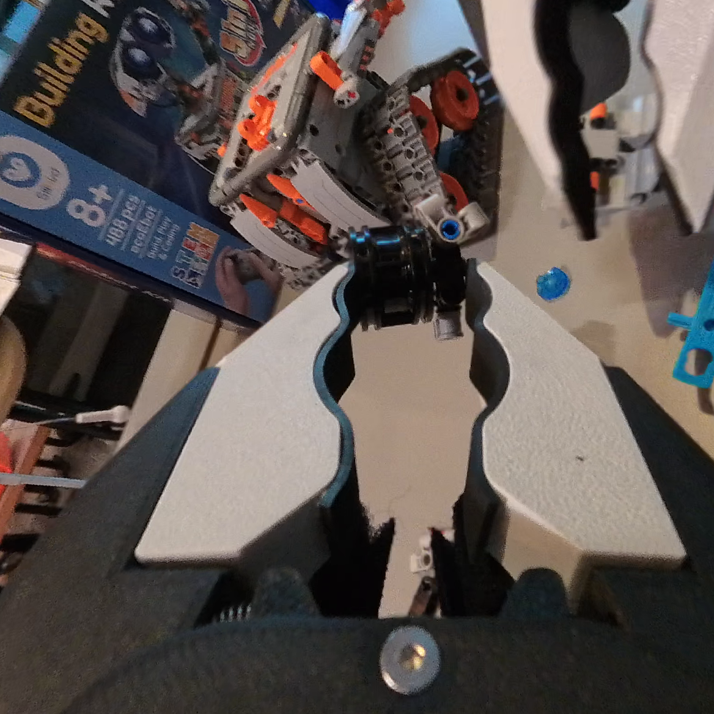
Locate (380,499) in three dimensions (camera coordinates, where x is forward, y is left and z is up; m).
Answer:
(0.270, -0.015, -0.074)

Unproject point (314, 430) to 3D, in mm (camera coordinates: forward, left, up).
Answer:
(82, 6, -11)

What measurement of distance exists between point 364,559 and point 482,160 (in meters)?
0.232

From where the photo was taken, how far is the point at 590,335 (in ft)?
0.663

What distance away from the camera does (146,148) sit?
37.3 centimetres

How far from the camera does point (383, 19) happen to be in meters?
0.258

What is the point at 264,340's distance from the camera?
0.339ft

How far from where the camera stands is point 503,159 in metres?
0.277

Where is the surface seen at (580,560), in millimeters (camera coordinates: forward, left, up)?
(61, -29, -25)

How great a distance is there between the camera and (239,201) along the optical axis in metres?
0.285

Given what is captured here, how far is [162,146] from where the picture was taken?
38.0 centimetres

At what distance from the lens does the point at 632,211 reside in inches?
7.98

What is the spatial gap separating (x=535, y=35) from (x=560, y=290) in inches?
4.51

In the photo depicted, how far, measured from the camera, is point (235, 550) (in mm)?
67
